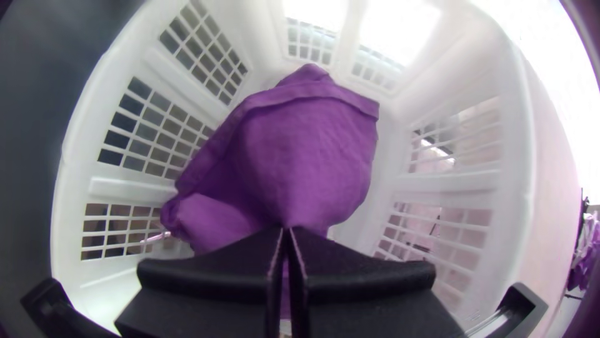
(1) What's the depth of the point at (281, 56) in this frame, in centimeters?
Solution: Roughly 35.7 centimeters
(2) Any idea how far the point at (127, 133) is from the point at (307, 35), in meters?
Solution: Roughly 0.296 meters
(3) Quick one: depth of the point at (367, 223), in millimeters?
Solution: Roughly 357 millimeters
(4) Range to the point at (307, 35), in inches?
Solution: Roughly 11.8 inches
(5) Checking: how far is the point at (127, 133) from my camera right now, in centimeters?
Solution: Roughly 18.9 centimeters
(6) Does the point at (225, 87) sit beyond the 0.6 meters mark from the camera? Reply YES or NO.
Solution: NO
